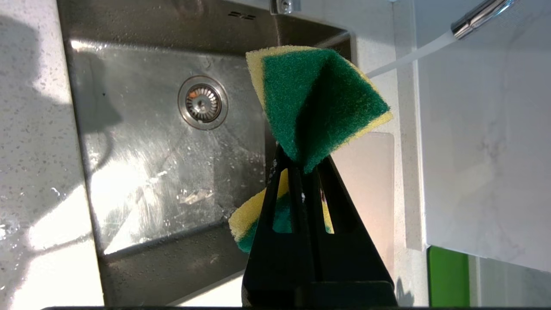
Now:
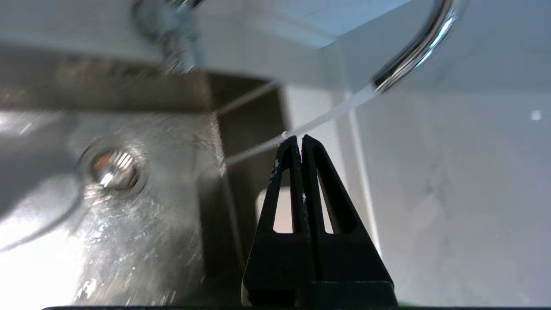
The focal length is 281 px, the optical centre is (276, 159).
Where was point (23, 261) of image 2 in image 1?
[141, 166]
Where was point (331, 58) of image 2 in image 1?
[402, 13]
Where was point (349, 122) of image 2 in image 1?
[412, 77]
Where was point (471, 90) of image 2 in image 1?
[547, 48]
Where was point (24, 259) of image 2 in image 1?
[142, 164]
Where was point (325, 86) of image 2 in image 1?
[392, 41]
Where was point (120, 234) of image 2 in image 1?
[205, 157]
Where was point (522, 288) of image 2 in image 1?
out of view
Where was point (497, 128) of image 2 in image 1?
out of view
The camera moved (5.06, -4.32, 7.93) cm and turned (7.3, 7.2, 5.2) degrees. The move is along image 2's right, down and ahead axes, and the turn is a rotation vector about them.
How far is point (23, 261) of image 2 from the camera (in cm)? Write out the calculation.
In image 1: (141, 166)
Lens distortion: small
Corrected for the turn = (141, 166) rotated by (-7.3, -7.2, -5.2) degrees = (95, 219)
Shift in x = 95 - 23 = 72 px
Pixels from centre = 95 - 276 = -181 px
Depth = (focal length * move right - pixels from centre * move ahead) / shift = (281 * 5.06 - (-181) * 7.93) / 72 = (1421.86 - (-1435.33)) / 72 = 2857.19 / 72 = 39.7 cm
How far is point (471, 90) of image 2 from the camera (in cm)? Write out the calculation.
In image 1: (547, 48)
Lens distortion: small
Corrected for the turn = (547, 48) rotated by (-7.3, -7.2, -5.2) degrees = (469, 77)
Shift in y = 77 - 90 = -13 px
Pixels from centre = 77 - 159 = -82 px
Depth = (focal length * move down - pixels from centre * move ahead) / shift = (281 * (-4.32) - (-82) * 7.93) / (-13) = (-1213.92 - (-650.26)) / (-13) = -563.66 / (-13) = 43.4 cm
